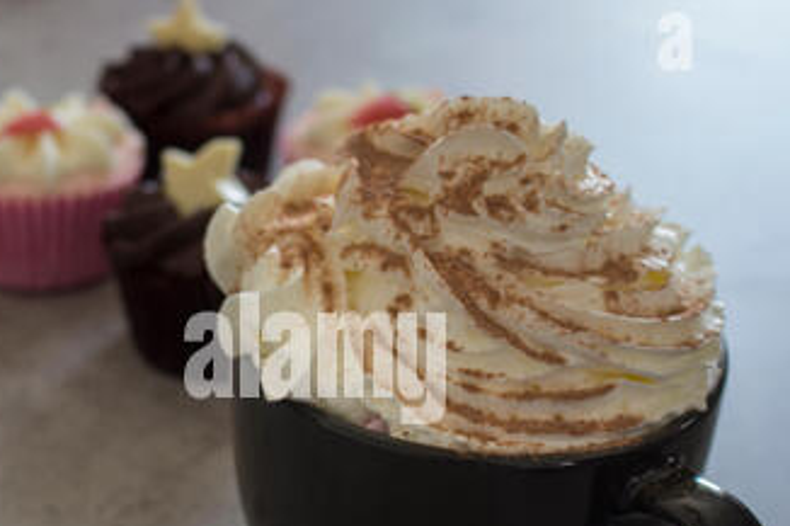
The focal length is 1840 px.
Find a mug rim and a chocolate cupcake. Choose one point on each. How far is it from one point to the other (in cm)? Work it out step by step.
Mug rim: pixel (510, 459), depth ≈ 40.5 cm
Chocolate cupcake: pixel (173, 248), depth ≈ 57.3 cm
Difference across the image ≈ 10.5 cm
Depth difference = 57.3 − 40.5 = 16.8 cm
Distance = √(difference across the image² + depth difference²) = √(10.5² + 16.8²) = 19.8 cm
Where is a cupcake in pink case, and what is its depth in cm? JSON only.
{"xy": [35, 187], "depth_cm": 60.9}
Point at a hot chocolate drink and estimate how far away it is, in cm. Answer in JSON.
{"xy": [493, 270], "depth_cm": 42.8}
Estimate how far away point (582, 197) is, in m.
0.433
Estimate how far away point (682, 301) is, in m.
0.428
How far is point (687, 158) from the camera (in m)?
0.701
